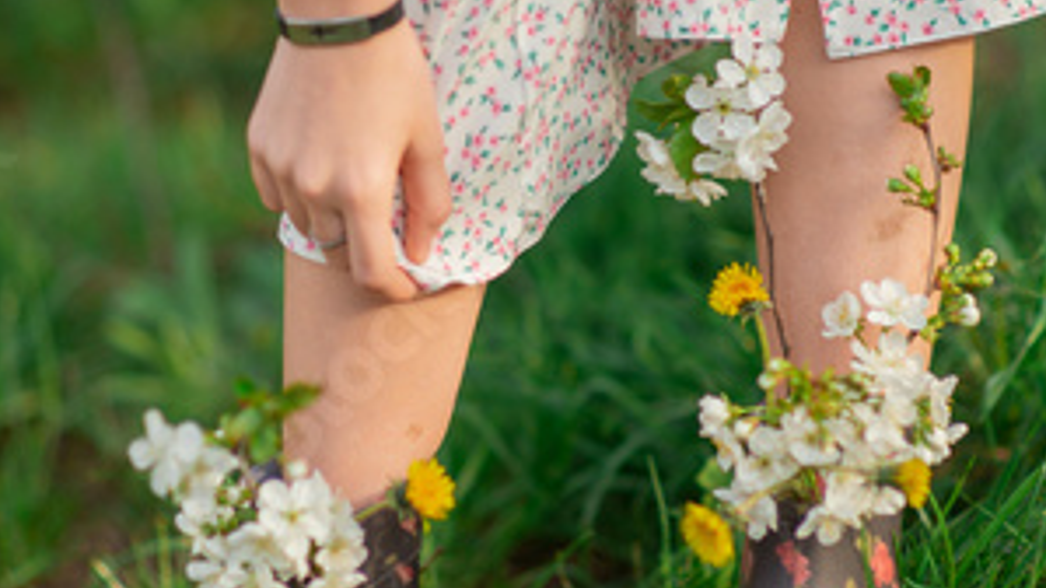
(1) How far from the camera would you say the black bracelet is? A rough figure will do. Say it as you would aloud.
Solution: One hundred fourteen centimetres
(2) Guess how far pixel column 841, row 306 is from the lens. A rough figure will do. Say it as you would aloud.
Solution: One hundred twenty-three centimetres
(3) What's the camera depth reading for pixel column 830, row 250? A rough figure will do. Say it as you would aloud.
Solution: One hundred twenty-six centimetres
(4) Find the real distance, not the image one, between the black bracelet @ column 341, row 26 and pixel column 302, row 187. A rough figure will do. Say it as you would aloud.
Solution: Eight centimetres
